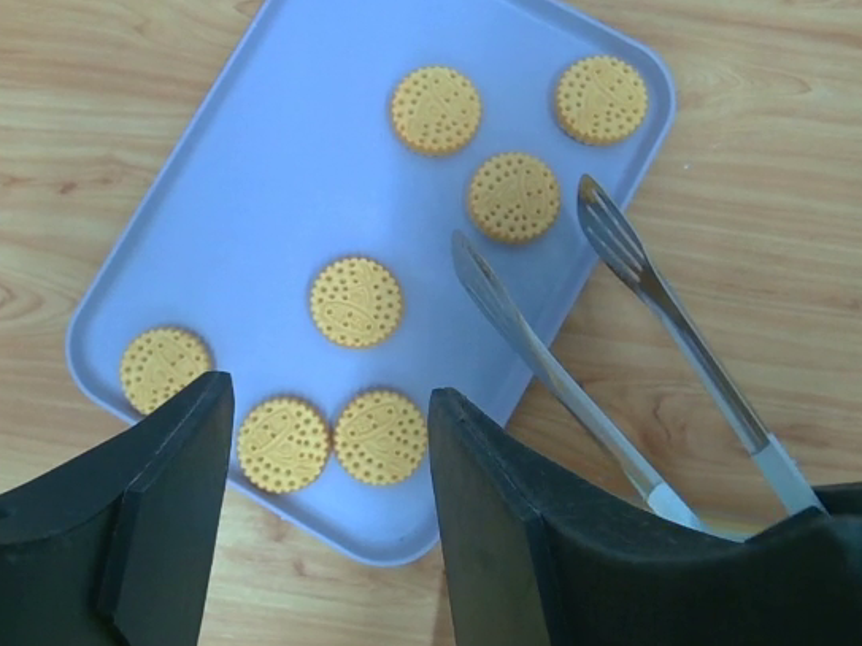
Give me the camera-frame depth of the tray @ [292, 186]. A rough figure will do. Approximately 371 mm
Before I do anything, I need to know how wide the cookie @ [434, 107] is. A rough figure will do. Approximately 48 mm
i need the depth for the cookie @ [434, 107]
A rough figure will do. Approximately 367 mm
